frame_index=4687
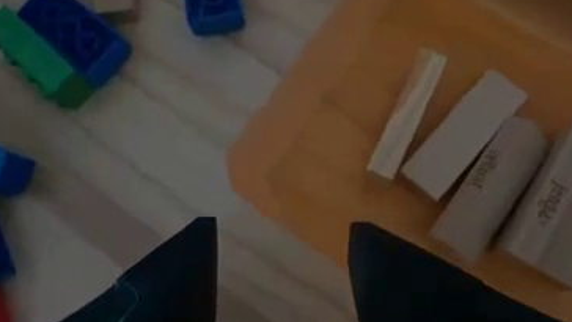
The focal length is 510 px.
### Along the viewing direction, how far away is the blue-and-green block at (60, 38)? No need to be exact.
Roughly 283 mm.

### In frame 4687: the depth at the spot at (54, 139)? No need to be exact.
About 297 mm from the camera.

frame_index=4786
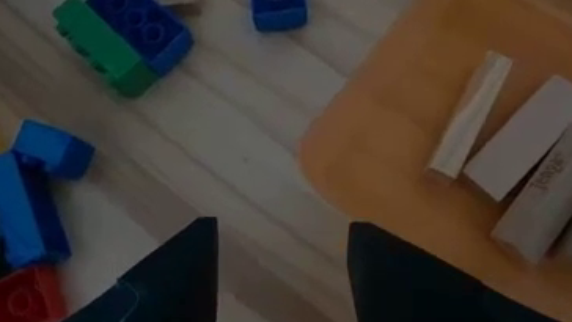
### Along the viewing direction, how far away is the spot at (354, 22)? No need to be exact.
Looks like 315 mm.

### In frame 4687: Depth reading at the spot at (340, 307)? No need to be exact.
The depth is 276 mm.

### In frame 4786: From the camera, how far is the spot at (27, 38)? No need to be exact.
323 mm from the camera.

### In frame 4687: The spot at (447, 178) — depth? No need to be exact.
The depth is 270 mm.

